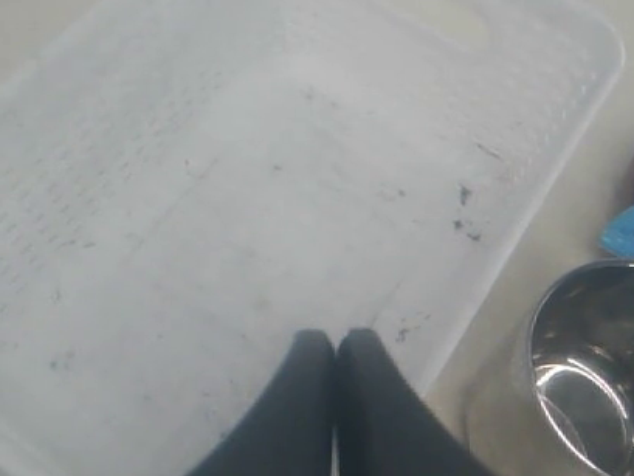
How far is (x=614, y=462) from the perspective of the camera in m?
0.265

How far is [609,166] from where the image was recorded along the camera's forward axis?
34.0 cm

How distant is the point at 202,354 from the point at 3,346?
0.070 meters

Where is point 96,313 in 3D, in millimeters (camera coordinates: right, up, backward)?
(-81, -28, -287)

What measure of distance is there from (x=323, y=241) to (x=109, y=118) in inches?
3.71

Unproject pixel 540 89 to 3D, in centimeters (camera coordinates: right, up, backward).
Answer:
(8.4, 5.6, -28.3)

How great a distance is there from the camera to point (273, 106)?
1.090 feet

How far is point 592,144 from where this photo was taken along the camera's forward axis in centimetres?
34.4

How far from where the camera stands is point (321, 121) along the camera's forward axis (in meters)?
0.331

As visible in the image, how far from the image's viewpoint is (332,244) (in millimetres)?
307

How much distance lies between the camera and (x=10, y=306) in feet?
0.927

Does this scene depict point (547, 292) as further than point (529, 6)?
No

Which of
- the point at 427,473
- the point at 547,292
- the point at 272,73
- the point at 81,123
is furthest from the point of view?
the point at 272,73

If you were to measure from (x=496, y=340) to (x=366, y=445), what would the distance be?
23.1cm

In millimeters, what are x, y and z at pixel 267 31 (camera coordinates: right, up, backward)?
(-22, 90, -331)

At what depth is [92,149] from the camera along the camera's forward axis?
27.6 cm

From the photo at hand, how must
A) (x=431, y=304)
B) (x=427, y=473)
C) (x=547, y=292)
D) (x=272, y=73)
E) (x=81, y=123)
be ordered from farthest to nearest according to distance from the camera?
(x=272, y=73), (x=431, y=304), (x=81, y=123), (x=547, y=292), (x=427, y=473)

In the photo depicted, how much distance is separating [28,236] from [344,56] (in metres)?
0.151

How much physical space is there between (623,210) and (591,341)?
0.087 meters

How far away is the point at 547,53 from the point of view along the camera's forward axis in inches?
10.63

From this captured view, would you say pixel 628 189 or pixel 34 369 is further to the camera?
pixel 628 189

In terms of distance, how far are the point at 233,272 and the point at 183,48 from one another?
8.7cm

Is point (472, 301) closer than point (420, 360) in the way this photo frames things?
Yes
